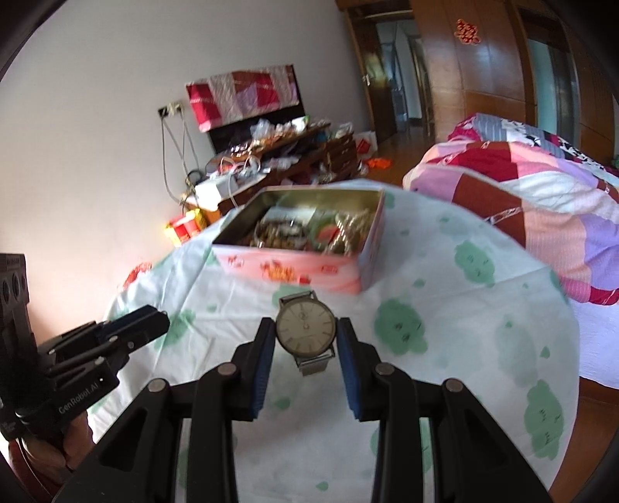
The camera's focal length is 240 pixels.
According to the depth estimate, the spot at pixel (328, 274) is 237 millimeters from the camera.
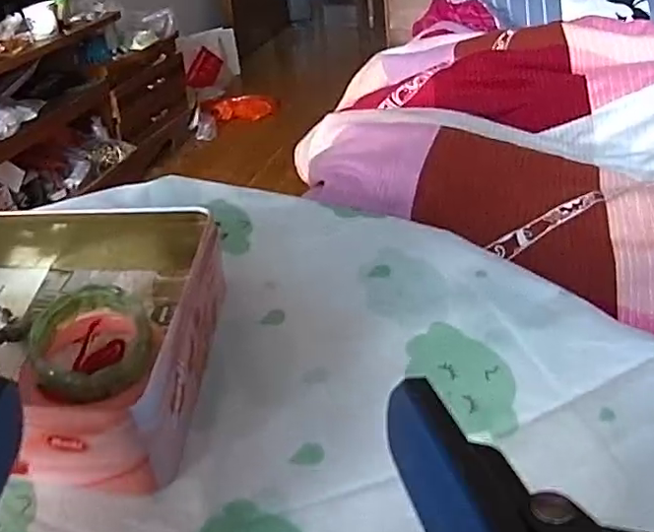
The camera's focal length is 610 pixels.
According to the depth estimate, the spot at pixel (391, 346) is 285 millimeters from the camera.
